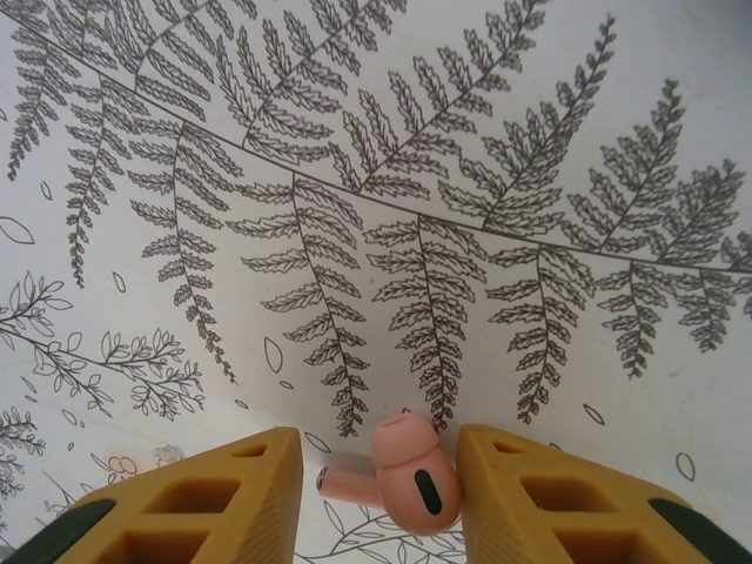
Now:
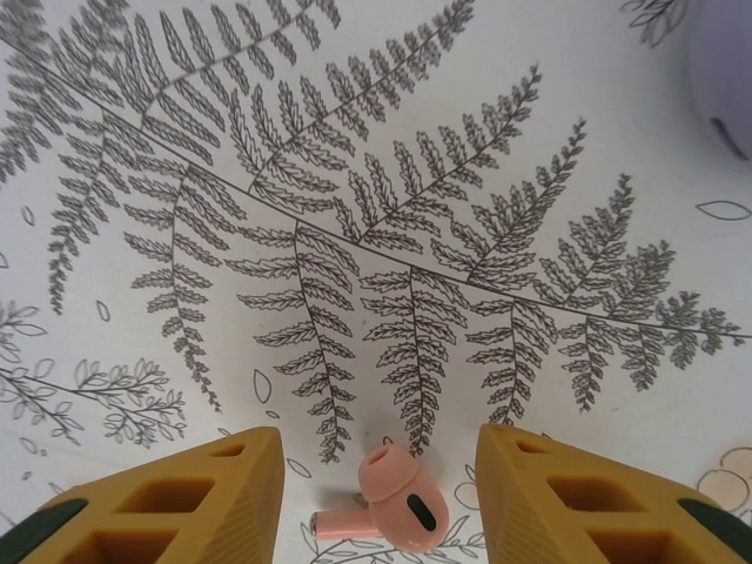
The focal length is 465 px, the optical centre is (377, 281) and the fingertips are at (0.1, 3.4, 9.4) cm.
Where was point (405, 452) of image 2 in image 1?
[426, 425]
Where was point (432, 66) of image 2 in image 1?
out of view
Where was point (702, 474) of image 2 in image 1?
out of view
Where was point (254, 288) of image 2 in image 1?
[257, 250]
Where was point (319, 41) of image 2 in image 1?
out of view
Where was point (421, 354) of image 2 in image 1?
[436, 314]
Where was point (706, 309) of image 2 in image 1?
out of view
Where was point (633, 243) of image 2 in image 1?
[686, 167]
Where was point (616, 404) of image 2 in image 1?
[674, 369]
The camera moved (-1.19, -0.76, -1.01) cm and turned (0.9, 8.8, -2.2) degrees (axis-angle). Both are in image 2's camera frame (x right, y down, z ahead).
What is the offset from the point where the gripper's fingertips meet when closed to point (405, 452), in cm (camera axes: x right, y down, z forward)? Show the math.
Same point in image 1: (426, 425)
Lens distortion: small
With the camera's turn undone = (426, 425) rotated by (-0.9, -8.8, 2.2) degrees = (349, 433)
Shift in x = 349 - 405 = -56 px
Pixels from centre = 349 - 377 = -28 px
Depth = (focal length * move right - pixels from centre * move ahead) / shift = (465 * (-1.19) - (-28) * (-1.01)) / (-56) = (-553.35 - 28.28) / (-56) = -581.63 / (-56) = 10.4 cm
Right of the camera = (x - centre x) * depth / focal length = (405 - 377) * 10.4 / 465 = 0.6 cm
Down from the camera = (y - centre y) * depth / focal length = (452 - 281) * 10.4 / 465 = 3.8 cm
Offset = (right, down, depth) - fingertips = (0.6, 3.8, 10.4) - (0.1, 3.4, 9.4) = (0.5, 0.4, 1.0) cm
Would closing now pinch that exact spot? maybe
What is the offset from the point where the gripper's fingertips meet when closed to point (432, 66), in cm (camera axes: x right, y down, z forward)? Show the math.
Same point in image 1: out of view, so can't triangulate
Estimated depth ≈ 8.3 cm
Right of the camera = (x - centre x) * depth / focal length = (432 - 377) * 8.3 / 465 = 1.0 cm
Down from the camera = (y - centre y) * depth / focal length = (66 - 281) * 8.3 / 465 = -3.8 cm
Offset = (right, down, depth) - fingertips = (1.0, -3.8, 8.3) - (0.1, 3.4, 9.4) = (0.9, -7.2, -1.1) cm
Would closing now pinch that exact spot? no
